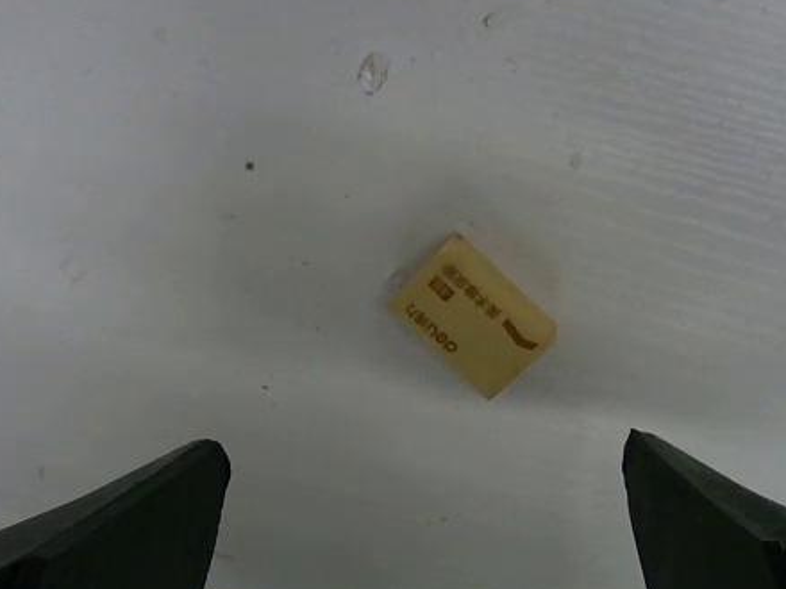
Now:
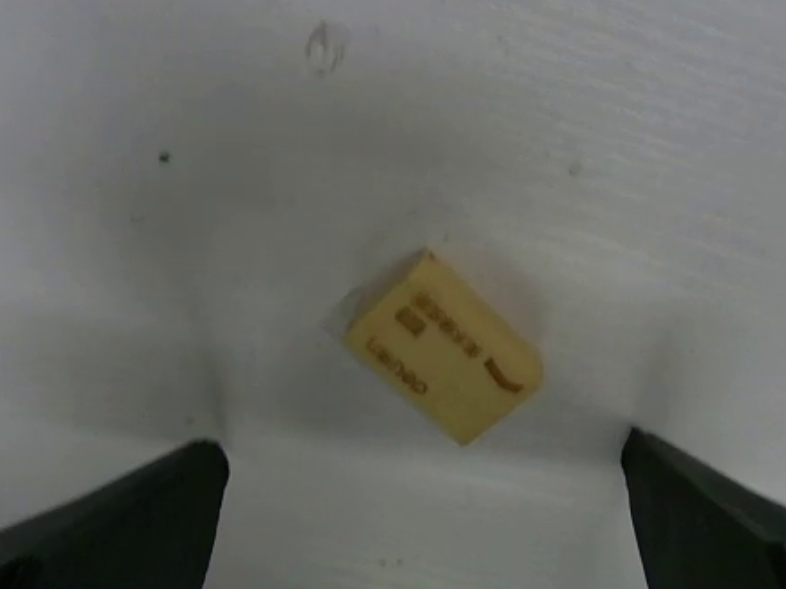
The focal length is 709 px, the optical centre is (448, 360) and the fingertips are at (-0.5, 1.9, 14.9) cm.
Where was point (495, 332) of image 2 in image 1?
[512, 297]
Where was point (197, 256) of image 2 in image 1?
[274, 243]
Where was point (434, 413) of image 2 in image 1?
[464, 369]
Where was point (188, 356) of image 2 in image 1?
[266, 326]
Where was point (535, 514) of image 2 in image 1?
[558, 469]
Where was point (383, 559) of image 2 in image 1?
[428, 516]
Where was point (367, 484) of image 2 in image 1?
[412, 441]
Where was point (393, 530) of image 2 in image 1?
[436, 487]
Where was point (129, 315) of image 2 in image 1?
[220, 293]
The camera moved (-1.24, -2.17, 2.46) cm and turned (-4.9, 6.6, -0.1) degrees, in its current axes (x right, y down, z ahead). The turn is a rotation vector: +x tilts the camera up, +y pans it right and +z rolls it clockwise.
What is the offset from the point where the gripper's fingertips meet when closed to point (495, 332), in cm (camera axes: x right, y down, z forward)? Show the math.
Match in image 1: (512, 297)
Lens distortion: small
With the camera's turn undone = (512, 297) rotated by (4.9, -6.6, 0.1) degrees = (431, 236)
Shift in y = 236 - 332 = -96 px
Pixels from centre = 236 - 360 = -124 px
Depth = (focal length · move down - pixels from centre · move ahead) / shift = (709 · (-2.17) - (-124) · 2.46) / (-96) = (-1538.53 - (-305.04)) / (-96) = -1233.49 / (-96) = 12.8 cm
Right of the camera = (x - centre x) · depth / focal length = (495 - 448) · 12.8 / 709 = 0.8 cm
Down from the camera = (y - centre y) · depth / focal length = (332 - 360) · 12.8 / 709 = -0.5 cm
From the fingertips = (right, down, depth) - fingertips = (0.8, -0.5, 12.8) - (-0.5, 1.9, 14.9) = (1.3, -2.4, -2.1) cm
Between the fingers? no
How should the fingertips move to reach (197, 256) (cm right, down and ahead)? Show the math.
Match in image 1: (274, 243)
Lens distortion: small
With the camera's turn undone = (274, 243) rotated by (4.9, -6.6, 0.1) degrees = (181, 174)
Shift in y = 174 - 256 = -82 px
Pixels from centre = 174 - 360 = -186 px
Depth = (focal length · move down - pixels from centre · move ahead) / shift = (709 · (-2.17) - (-186) · 2.46) / (-82) = (-1538.53 - (-457.56)) / (-82) = -1080.97 / (-82) = 13.2 cm
Right of the camera = (x - centre x) · depth / focal length = (197 - 448) · 13.2 / 709 = -4.7 cm
Down from the camera = (y - centre y) · depth / focal length = (256 - 360) · 13.2 / 709 = -1.9 cm
From the fingertips = (right, down, depth) - fingertips = (-4.7, -1.9, 13.2) - (-0.5, 1.9, 14.9) = (-4.2, -3.8, -1.7) cm
Between the fingers? no
